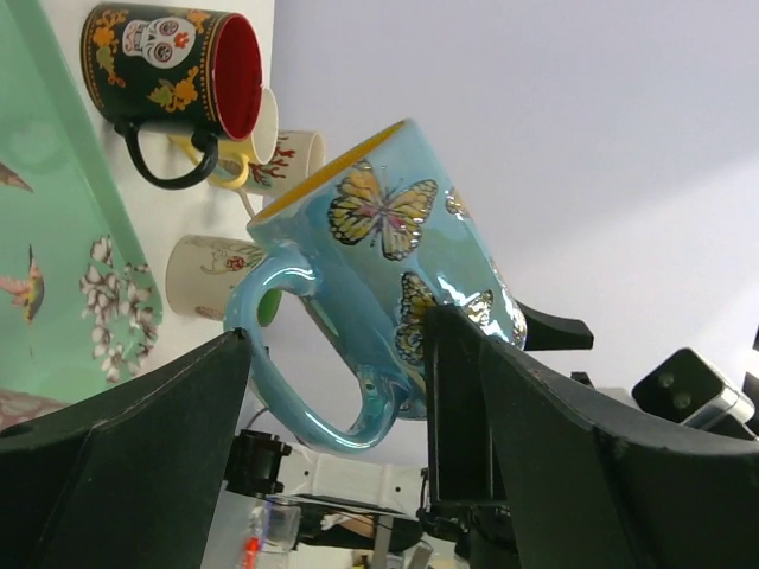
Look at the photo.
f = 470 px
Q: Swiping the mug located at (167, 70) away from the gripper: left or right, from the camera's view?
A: Left
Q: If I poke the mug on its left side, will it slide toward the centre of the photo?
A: Yes
